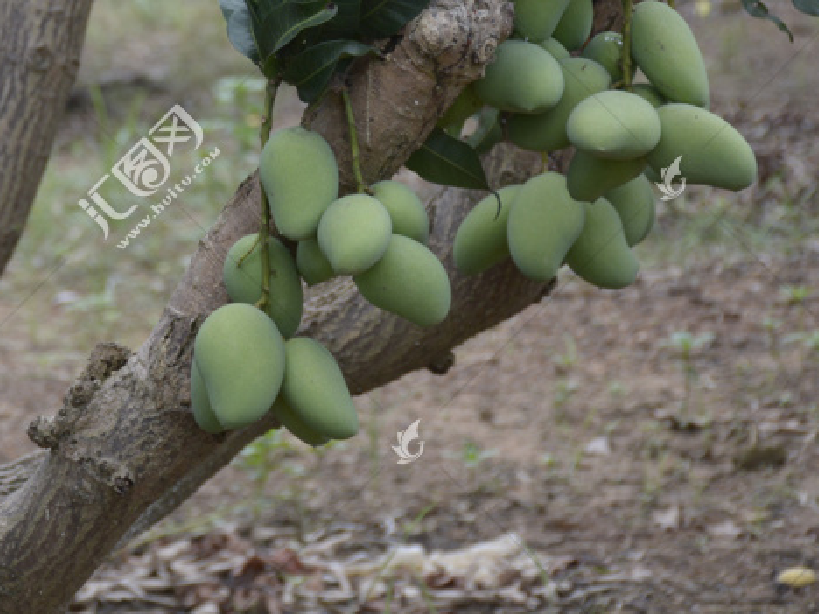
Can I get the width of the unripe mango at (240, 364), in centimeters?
7.4cm.
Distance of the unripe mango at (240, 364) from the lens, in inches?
67.2in.
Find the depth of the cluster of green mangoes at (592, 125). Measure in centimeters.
172.8cm.
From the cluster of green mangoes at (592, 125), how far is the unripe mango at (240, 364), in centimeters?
35.6cm.
